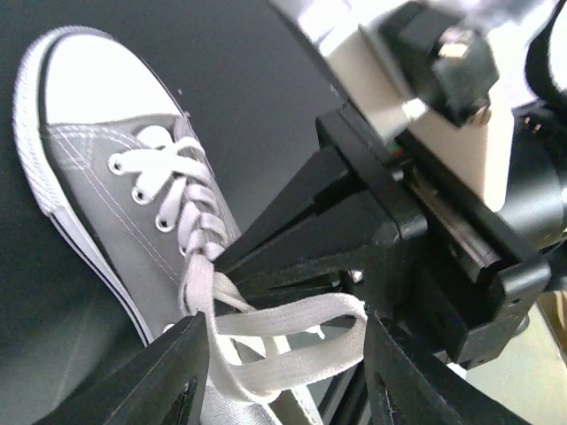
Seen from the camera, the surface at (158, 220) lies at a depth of 15.4 centimetres.
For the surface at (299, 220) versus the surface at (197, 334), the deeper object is the surface at (299, 220).
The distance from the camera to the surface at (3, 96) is 16.8 centimetres.
